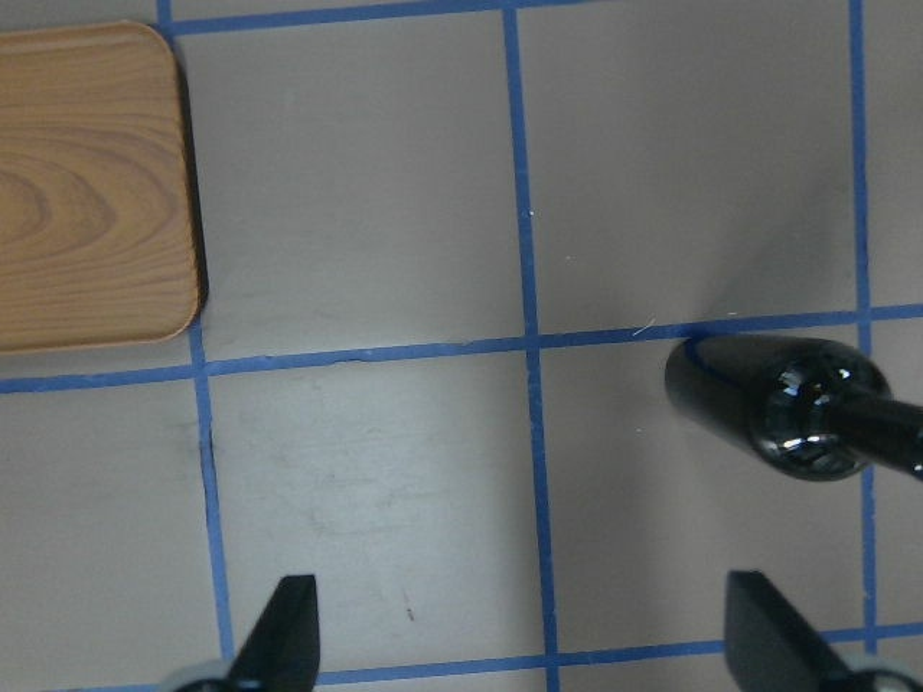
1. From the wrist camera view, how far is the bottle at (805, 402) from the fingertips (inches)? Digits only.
9
